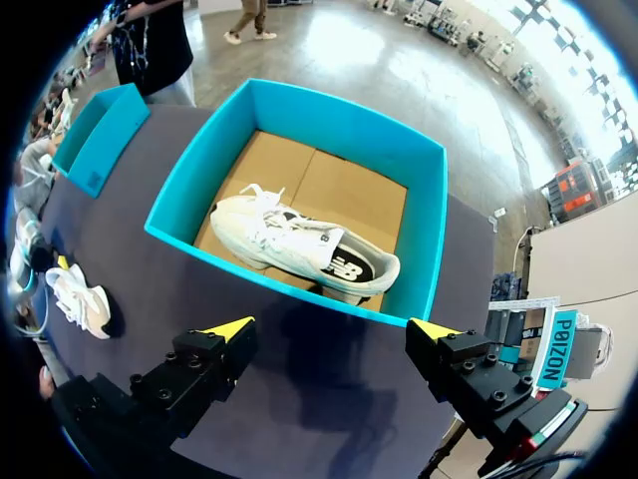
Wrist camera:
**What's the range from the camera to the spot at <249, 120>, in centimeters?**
33.5 centimeters

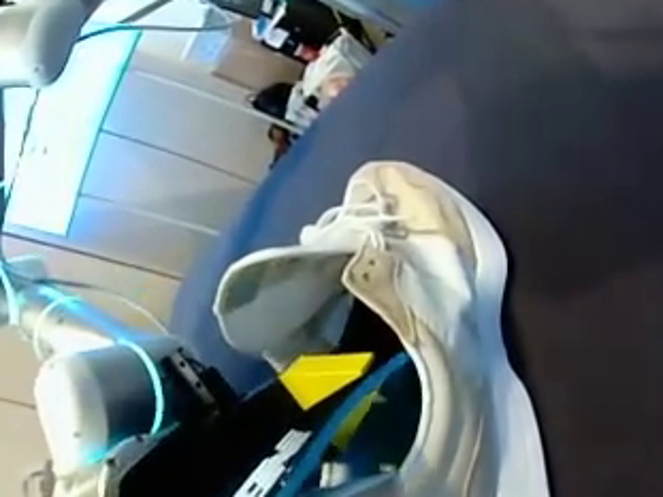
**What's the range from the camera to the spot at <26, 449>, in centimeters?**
169.8 centimeters

